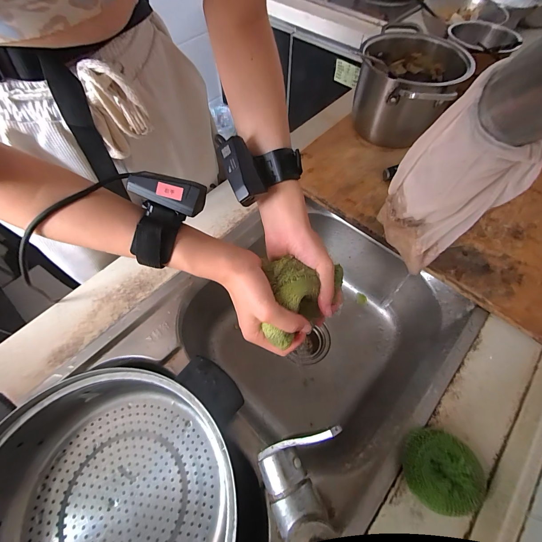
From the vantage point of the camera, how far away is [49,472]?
36.1 centimetres

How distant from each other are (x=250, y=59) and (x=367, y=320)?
1.685ft

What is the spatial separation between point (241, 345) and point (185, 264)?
34.5 cm

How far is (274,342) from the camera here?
11.10 inches

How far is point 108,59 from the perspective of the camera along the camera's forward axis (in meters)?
0.306

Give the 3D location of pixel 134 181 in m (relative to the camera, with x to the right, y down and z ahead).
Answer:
(-0.131, -0.086, 0.264)

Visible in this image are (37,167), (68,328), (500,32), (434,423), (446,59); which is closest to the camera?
(37,167)

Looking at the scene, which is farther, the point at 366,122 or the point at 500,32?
the point at 500,32

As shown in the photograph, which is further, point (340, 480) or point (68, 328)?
point (68, 328)

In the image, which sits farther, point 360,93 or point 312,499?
point 360,93

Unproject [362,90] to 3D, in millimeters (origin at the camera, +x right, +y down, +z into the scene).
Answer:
(179, -354, 541)

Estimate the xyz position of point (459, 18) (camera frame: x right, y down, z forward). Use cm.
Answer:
(56.2, -75.4, 82.3)

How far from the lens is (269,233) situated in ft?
1.094

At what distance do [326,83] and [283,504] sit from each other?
1.294 m

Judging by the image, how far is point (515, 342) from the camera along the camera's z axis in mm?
395

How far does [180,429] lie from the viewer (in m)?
0.390

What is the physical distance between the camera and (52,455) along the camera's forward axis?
36.6 centimetres

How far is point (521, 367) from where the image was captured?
37.6 cm

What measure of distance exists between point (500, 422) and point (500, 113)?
423mm

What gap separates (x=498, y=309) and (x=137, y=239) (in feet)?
1.607

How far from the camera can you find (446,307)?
445 millimetres

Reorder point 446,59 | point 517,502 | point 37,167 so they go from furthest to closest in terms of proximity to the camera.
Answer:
point 446,59 → point 517,502 → point 37,167

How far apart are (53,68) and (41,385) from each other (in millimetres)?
371
